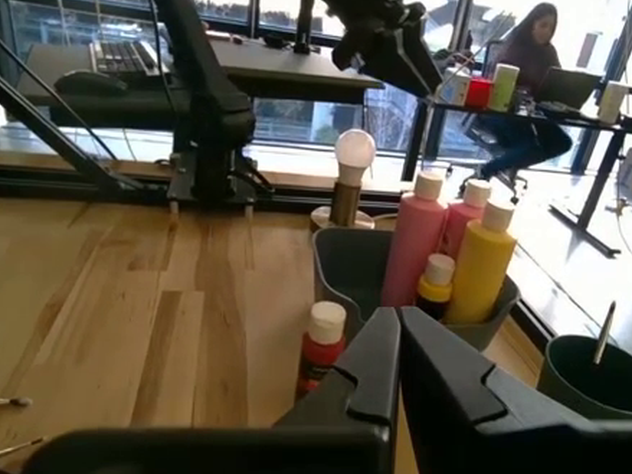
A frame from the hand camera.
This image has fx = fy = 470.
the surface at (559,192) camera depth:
3.6 m
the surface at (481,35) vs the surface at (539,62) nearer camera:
The surface at (539,62)
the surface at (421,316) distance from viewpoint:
0.1 m
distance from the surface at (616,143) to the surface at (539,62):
0.7 m
